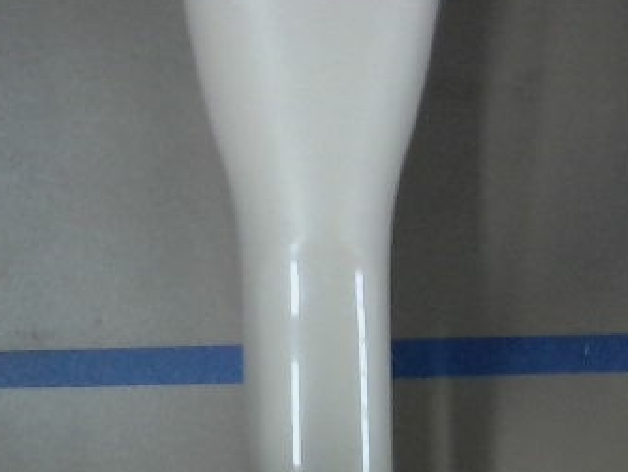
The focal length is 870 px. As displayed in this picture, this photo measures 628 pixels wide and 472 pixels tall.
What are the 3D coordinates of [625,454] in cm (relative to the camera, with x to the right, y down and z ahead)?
(7.8, 5.5, 22.0)

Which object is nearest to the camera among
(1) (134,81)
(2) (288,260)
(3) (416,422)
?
(2) (288,260)

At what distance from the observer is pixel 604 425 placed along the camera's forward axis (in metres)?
0.218

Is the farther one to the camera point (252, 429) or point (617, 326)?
point (617, 326)

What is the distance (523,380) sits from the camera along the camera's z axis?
21.5 cm

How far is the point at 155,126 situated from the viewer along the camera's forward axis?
0.197 m

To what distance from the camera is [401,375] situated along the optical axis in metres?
0.213

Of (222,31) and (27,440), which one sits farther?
(27,440)

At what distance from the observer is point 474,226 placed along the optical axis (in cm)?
20.6

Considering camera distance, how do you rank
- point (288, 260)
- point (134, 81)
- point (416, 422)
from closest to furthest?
point (288, 260)
point (134, 81)
point (416, 422)

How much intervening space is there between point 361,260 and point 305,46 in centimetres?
3.2

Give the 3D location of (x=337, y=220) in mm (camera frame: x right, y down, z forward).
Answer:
(3, -2, 128)

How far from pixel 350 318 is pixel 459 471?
10.7cm

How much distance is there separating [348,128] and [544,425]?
0.397ft

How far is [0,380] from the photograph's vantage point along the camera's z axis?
207mm

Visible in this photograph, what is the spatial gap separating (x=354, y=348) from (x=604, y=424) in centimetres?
11.7

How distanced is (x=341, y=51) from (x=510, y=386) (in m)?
0.117

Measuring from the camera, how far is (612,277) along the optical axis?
0.211 meters

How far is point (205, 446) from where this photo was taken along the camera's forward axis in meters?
0.214

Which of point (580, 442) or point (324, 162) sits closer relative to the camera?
point (324, 162)

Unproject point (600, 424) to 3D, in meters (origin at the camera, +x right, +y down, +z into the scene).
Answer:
(0.071, 0.047, 0.218)

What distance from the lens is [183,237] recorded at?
203 millimetres
